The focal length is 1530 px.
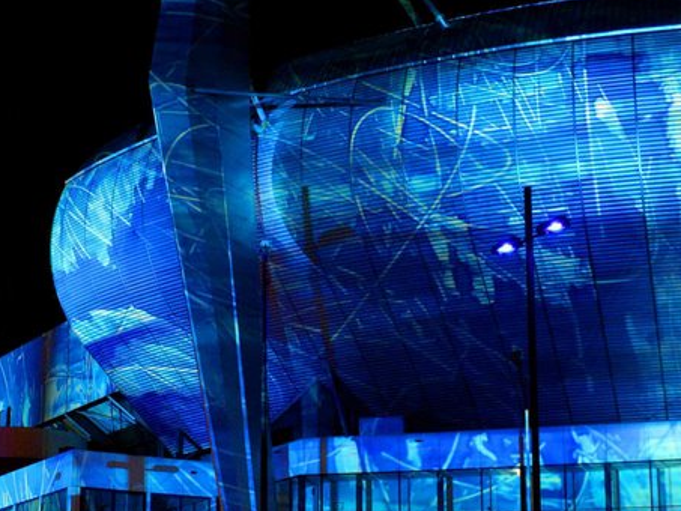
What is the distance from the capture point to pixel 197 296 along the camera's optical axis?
4787cm

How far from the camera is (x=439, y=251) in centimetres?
5112

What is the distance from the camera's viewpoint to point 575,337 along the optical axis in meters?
52.0

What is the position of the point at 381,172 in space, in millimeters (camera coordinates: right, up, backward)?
(1357, 2795, -51254)

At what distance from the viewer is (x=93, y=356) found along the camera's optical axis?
65685 mm

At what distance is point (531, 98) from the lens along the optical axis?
4938cm

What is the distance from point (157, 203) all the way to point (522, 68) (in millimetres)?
15268

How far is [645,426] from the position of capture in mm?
50973

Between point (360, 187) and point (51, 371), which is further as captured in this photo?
point (51, 371)

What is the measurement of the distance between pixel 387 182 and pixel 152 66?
29.2 feet

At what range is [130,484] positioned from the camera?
56569 millimetres

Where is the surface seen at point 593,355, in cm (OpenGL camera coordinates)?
(865, -343, -5242)

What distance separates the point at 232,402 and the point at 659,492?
14597 millimetres

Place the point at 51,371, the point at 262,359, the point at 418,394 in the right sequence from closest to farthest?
1. the point at 262,359
2. the point at 418,394
3. the point at 51,371

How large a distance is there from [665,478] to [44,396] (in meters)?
38.7

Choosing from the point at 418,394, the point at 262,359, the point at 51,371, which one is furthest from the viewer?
the point at 51,371

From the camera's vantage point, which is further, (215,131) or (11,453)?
(11,453)

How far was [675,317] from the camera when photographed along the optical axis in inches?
2007

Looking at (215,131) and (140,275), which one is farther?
(140,275)

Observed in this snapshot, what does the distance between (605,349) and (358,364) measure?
902 centimetres

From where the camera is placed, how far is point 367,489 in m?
53.9

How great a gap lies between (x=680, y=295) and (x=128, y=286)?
21708mm

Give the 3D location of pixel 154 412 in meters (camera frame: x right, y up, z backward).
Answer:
(-8.00, -6.74, -65.31)
